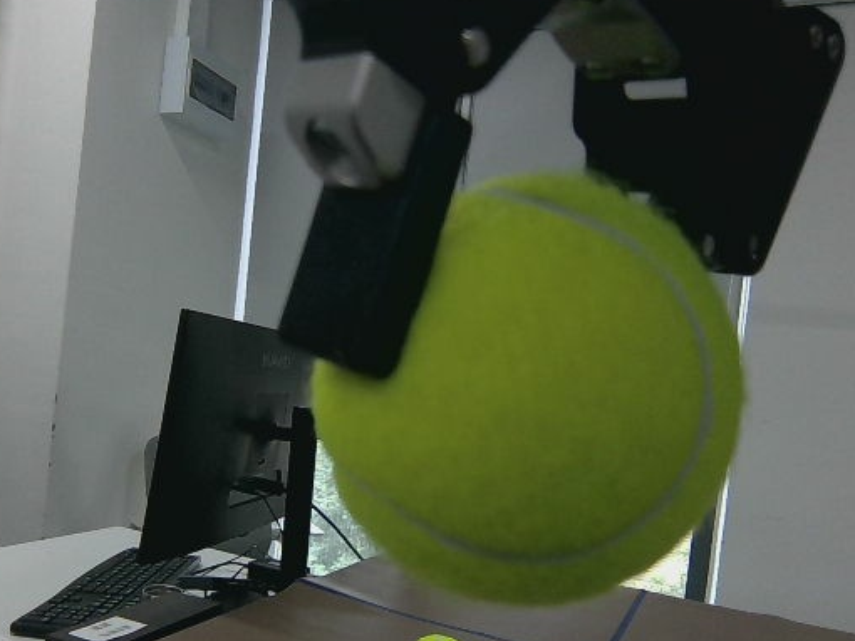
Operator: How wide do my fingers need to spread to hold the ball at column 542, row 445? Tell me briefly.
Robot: Something like 0.054 m.
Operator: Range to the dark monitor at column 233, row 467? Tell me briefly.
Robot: It's roughly 1.107 m from the lens.
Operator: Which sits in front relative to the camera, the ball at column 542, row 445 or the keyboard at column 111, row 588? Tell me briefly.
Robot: The ball sits closer.
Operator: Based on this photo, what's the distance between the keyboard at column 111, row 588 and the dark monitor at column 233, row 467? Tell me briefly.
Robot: They're about 0.302 m apart.
